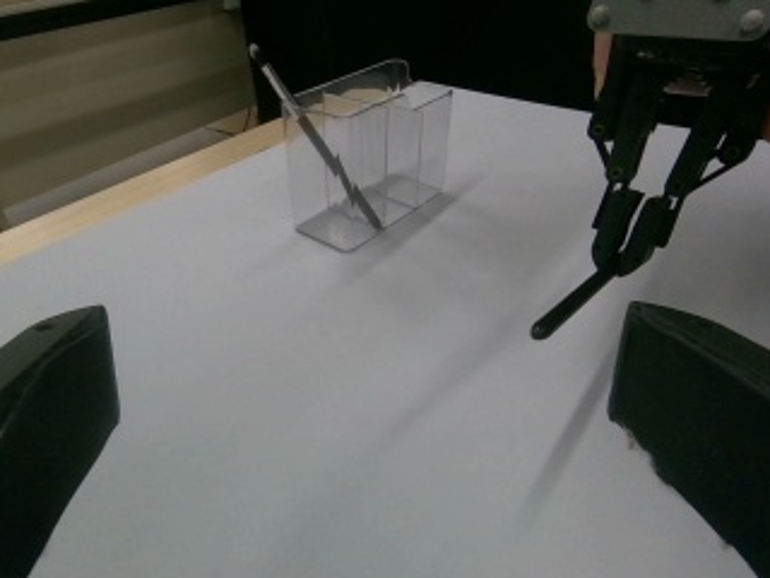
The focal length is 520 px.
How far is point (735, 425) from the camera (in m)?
0.068
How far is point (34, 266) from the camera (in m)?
0.390
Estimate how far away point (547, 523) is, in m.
0.212
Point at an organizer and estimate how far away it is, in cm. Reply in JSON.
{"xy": [378, 114], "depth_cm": 33.8}
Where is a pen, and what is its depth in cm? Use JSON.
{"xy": [333, 162], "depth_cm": 34.3}
